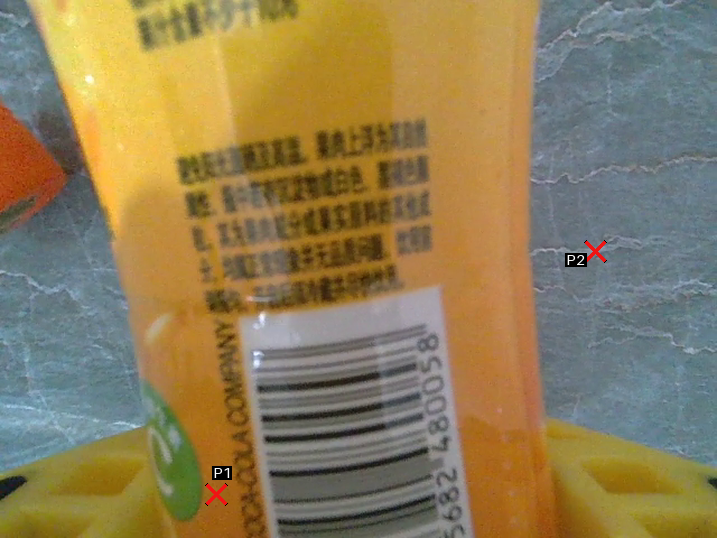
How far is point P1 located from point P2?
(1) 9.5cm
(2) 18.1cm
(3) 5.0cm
(1)
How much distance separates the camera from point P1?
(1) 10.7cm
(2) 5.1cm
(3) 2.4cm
(2)
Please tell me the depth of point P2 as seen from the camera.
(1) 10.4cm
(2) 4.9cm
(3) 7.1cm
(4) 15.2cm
(1)
